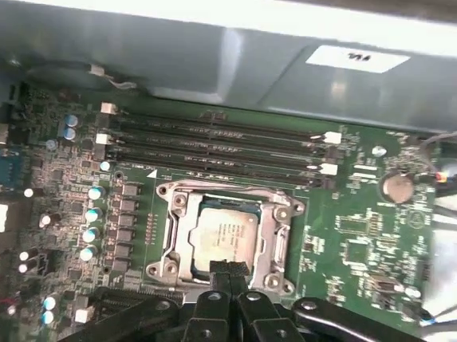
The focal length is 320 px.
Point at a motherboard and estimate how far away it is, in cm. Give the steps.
Position in the image: (147, 188)
Edges: (31, 213), (430, 230)
Apparent size = sqrt((430 - 31)**2 + (230 - 213)**2) = 399 px
True size ~ 28.5 cm
Distance = focal length * true size / apparent size = 320 * 28.5 / 399 = 22.9 cm
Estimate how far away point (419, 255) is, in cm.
22.3
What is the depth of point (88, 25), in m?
0.123
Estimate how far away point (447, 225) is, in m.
0.238
